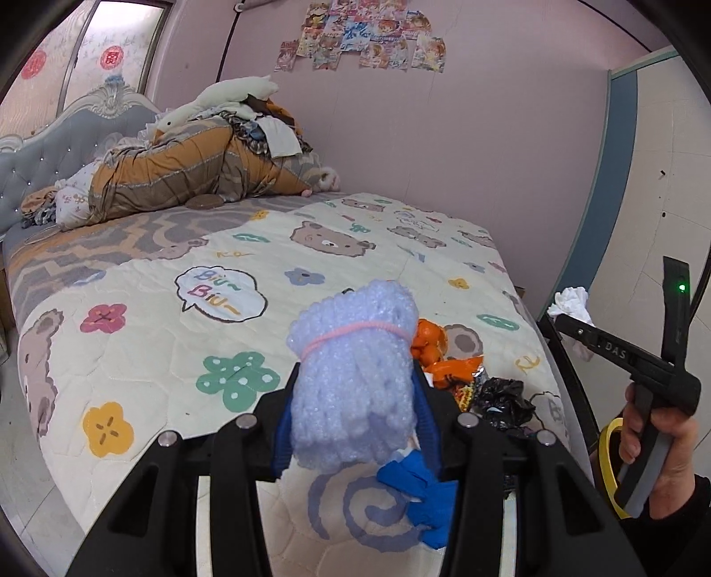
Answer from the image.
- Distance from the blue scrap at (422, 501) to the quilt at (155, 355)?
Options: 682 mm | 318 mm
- 318 mm
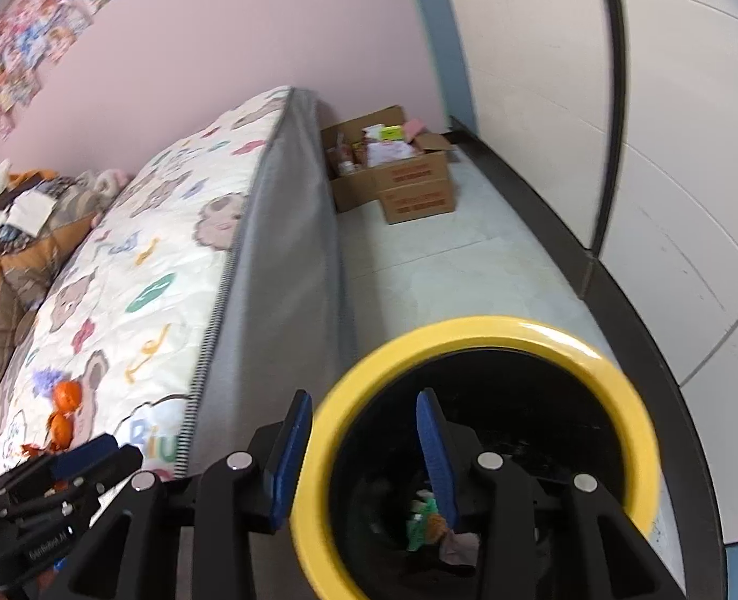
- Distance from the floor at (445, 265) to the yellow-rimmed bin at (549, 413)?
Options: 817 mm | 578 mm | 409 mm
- 817 mm
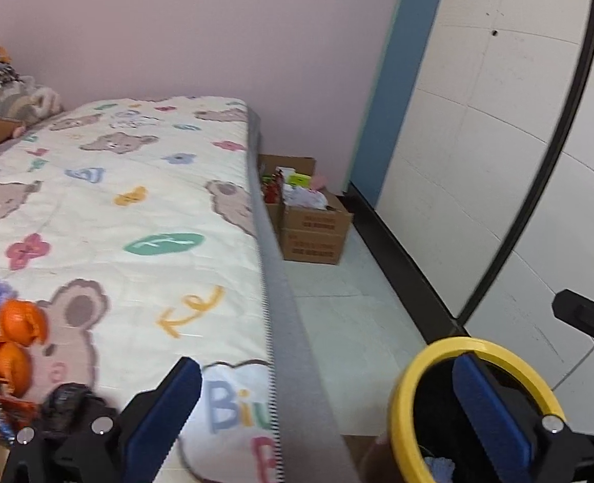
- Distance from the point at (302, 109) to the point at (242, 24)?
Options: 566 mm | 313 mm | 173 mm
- 566 mm
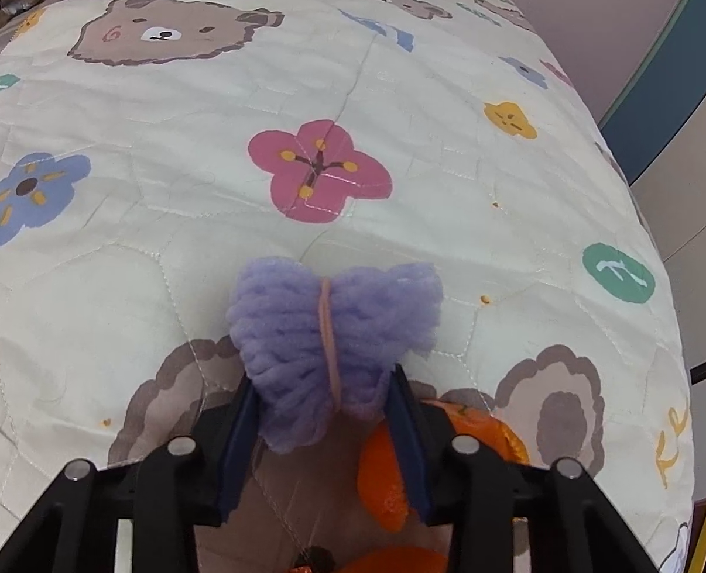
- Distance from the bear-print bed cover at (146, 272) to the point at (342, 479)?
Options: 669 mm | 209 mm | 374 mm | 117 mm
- 117 mm
